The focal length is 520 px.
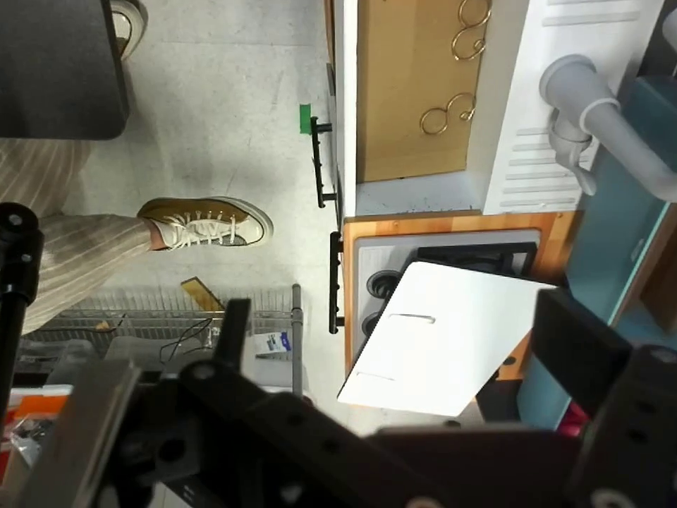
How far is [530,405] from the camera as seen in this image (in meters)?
0.791

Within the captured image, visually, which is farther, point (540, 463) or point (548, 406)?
point (548, 406)

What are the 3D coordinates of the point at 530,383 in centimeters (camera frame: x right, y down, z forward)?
(28.7, 19.4, 79.2)

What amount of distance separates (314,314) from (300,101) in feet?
2.290

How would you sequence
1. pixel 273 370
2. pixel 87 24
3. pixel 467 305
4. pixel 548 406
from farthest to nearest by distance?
pixel 273 370 > pixel 548 406 > pixel 467 305 > pixel 87 24

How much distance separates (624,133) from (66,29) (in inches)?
16.00

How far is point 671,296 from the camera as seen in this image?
514 mm

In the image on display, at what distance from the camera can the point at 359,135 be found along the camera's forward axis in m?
0.639

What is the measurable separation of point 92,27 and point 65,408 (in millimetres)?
279

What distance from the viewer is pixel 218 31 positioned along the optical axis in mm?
1059

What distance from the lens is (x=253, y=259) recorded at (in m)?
1.473

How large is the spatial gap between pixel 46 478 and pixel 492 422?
0.812 meters

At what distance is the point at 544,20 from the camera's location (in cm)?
48.0

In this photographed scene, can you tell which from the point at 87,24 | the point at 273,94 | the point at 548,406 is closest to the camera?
the point at 87,24

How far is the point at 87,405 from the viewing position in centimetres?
9.9

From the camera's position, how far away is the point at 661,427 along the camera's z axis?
0.093 m

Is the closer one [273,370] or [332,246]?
[332,246]

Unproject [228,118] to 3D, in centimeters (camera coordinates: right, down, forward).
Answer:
(-25.7, -31.6, 119.2)

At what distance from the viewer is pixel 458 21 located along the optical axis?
574 mm

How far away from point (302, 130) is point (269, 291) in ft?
1.819

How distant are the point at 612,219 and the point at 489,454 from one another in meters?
0.486

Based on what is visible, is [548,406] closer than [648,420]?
No

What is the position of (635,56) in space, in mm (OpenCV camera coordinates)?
(280, -188, 506)
